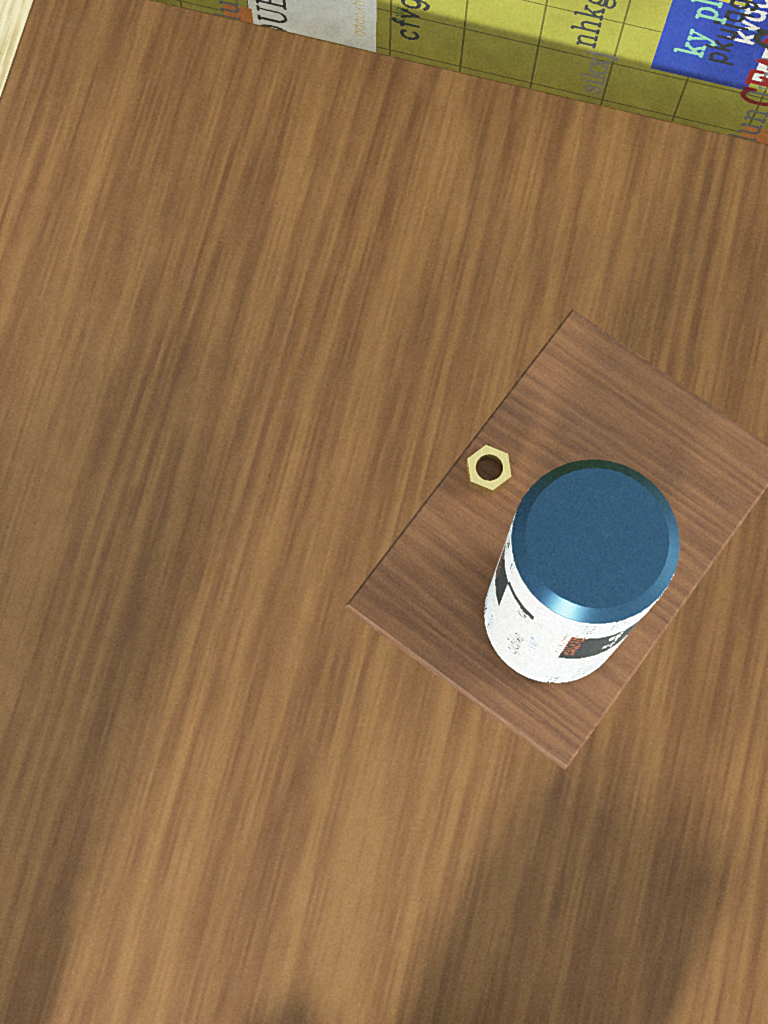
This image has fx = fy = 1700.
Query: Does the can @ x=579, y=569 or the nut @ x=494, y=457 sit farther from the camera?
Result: The nut.
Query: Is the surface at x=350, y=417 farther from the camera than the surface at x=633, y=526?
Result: Yes.
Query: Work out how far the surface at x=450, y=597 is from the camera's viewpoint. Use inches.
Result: Around 26.0 inches.
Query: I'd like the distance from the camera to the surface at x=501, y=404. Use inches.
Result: Around 26.8 inches.
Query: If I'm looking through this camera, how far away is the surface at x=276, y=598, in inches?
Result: Around 36.2 inches.
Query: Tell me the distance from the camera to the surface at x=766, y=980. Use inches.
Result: Around 34.4 inches.
